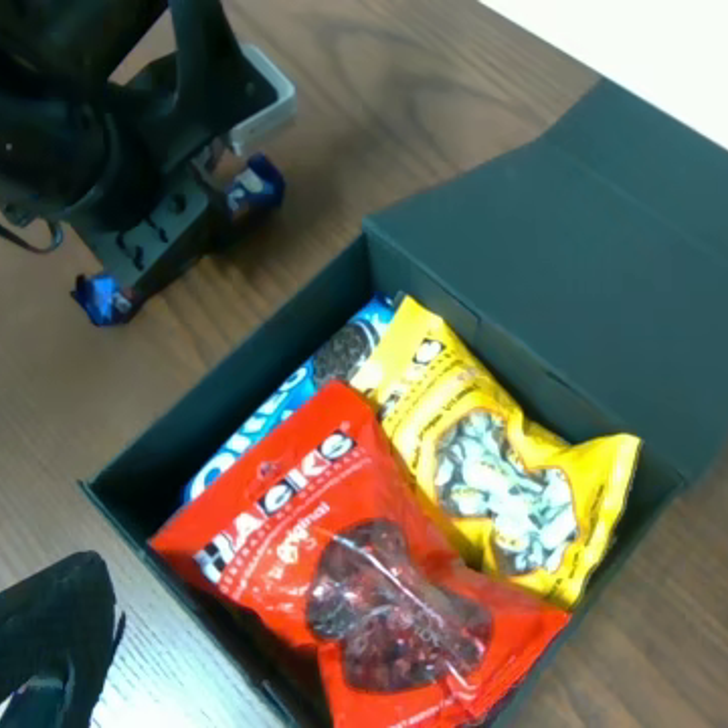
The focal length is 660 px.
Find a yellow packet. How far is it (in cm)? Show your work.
Location: (528, 492)
Edges: (353, 376), (609, 535)
Size in the image = √((609 − 353)² + (535 − 376)²) = 301 px
Real size ≈ 14.3 cm
Depth = focal length × real size / size in the image = 660 × 14.3 / 301 = 31.4 cm
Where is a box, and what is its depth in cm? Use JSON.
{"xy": [613, 255], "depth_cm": 37.5}
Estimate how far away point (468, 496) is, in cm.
31.0
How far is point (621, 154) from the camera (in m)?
0.44
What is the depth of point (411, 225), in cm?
34.0
